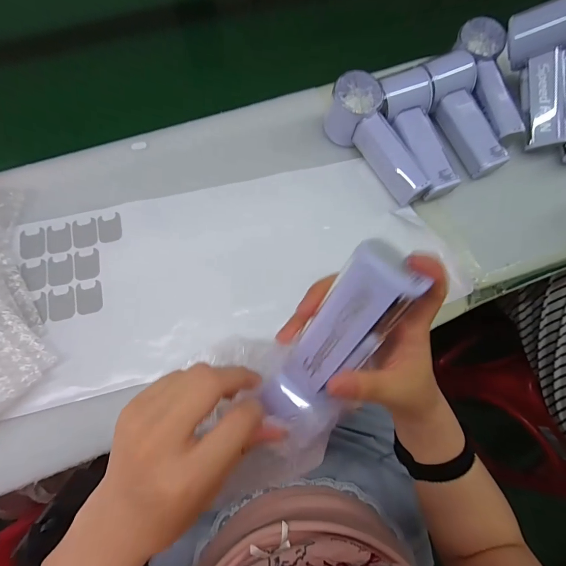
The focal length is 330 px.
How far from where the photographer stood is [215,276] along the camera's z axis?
0.382m

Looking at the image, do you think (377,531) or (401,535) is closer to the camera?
(377,531)

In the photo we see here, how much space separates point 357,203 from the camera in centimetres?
37.9

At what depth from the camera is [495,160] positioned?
361 millimetres

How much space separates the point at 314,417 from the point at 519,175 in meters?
0.387

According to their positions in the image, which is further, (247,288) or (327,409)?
(247,288)

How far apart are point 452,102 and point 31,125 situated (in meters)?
0.655

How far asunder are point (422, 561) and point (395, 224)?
1.277ft

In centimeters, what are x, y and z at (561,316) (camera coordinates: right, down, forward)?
(46.1, 5.5, 53.2)

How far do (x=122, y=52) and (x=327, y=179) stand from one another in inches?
16.84

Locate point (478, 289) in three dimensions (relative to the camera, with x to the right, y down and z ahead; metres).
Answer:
(0.213, 0.007, 0.351)

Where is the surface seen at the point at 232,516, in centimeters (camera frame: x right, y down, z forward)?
(-5.6, 26.0, 37.1)

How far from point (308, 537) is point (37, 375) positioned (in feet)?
0.950

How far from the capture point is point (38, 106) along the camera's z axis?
1.782 ft

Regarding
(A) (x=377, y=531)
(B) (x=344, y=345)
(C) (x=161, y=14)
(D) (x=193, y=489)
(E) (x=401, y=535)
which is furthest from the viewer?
(C) (x=161, y=14)

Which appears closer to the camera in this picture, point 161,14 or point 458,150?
point 458,150

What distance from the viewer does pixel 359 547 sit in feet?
1.010

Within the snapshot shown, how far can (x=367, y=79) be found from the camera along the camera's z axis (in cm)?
35.3

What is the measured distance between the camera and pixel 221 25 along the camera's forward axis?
1.700ft

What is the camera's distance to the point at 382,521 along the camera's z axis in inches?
14.78

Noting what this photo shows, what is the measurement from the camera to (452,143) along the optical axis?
1.255ft

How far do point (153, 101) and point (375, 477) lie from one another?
68.6 centimetres

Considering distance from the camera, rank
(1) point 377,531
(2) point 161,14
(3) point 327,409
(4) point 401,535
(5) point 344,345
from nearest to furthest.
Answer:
(5) point 344,345
(3) point 327,409
(1) point 377,531
(4) point 401,535
(2) point 161,14
